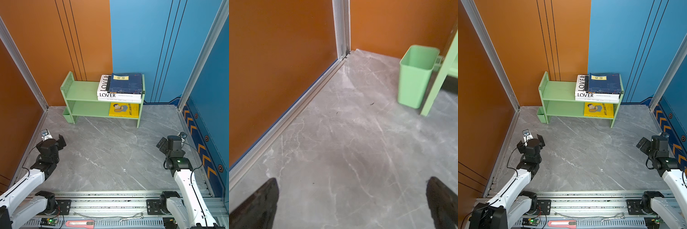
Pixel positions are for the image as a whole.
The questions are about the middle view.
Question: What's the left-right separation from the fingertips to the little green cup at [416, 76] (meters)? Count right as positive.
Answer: 0.122

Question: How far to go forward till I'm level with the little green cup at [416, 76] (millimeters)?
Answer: 214

